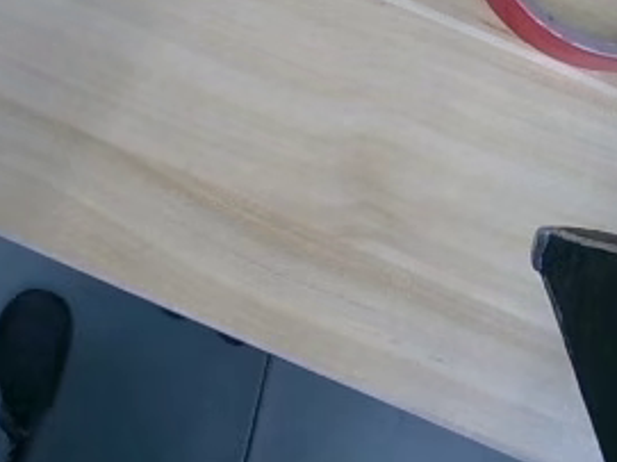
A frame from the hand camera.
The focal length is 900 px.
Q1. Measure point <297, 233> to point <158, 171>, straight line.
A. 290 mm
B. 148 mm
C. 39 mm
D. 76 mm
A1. C. 39 mm

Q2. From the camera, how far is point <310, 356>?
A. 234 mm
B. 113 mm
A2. A. 234 mm

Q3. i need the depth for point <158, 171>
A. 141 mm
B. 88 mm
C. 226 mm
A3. C. 226 mm

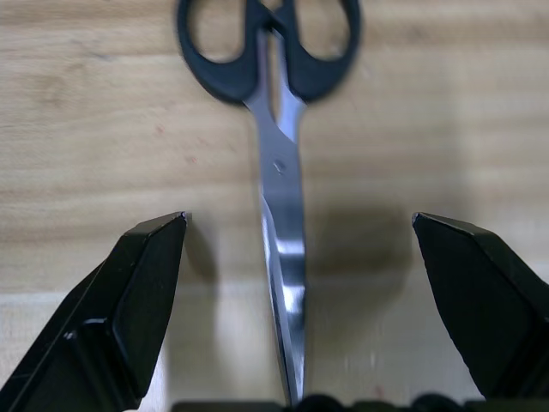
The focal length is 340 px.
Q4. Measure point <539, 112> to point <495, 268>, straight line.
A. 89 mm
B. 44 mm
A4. A. 89 mm

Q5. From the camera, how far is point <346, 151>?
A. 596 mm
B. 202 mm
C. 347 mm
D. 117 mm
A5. D. 117 mm

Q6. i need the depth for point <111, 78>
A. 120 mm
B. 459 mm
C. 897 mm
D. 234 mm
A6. A. 120 mm

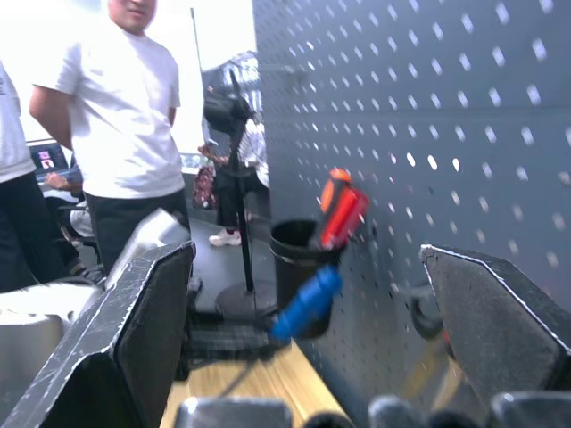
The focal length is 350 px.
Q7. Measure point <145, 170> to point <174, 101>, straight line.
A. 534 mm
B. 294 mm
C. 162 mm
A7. B. 294 mm

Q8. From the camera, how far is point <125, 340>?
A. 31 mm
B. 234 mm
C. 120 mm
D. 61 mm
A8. D. 61 mm

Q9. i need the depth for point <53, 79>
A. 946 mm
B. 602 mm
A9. A. 946 mm

